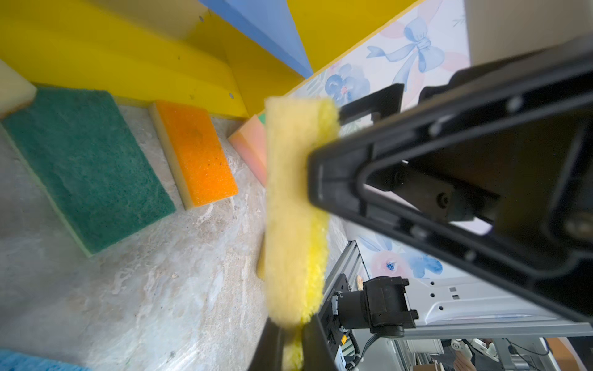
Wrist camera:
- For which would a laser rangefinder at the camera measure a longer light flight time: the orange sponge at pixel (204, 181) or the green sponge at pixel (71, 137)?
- the orange sponge
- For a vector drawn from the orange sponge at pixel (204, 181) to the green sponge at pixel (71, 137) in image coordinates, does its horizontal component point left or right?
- left
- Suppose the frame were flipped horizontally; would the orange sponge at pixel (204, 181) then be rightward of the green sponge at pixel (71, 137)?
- no
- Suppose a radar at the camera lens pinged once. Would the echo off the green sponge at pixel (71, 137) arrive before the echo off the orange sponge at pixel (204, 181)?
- yes
